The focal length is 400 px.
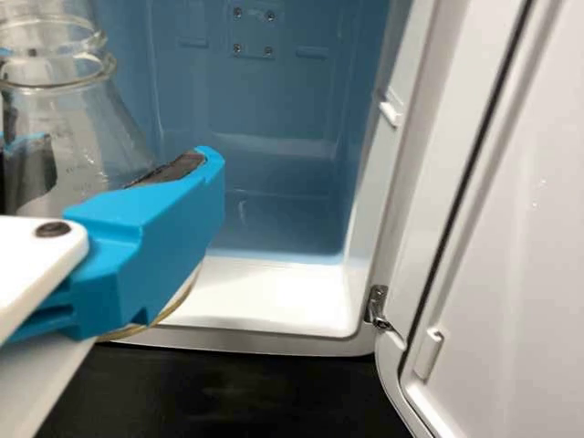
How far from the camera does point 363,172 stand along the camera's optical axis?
0.980 feet

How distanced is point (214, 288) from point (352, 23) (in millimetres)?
269

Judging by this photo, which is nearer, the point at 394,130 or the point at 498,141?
the point at 498,141

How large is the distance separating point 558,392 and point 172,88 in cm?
38.7

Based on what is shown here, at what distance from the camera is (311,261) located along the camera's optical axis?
1.165 ft

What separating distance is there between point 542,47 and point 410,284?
0.439 ft

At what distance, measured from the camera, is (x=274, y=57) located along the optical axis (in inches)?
15.25

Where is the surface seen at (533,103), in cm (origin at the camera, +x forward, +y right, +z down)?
(15.7, 9.5, -4.5)

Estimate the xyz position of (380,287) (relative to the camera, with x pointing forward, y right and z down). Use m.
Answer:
(0.265, 0.061, 0.045)

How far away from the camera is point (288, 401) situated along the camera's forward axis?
0.271 meters

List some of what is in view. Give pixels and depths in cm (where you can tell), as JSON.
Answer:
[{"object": "flask", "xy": [64, 101]}, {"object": "door", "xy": [493, 229], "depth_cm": 18.1}]

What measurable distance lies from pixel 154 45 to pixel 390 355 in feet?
1.121

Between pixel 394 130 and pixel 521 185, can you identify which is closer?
pixel 521 185

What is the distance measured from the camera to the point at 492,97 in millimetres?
168

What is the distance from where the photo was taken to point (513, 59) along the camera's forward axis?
0.157 metres

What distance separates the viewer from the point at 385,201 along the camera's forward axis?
23.5 cm

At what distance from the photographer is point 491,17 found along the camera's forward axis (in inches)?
6.48

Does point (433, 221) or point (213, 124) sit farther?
point (213, 124)
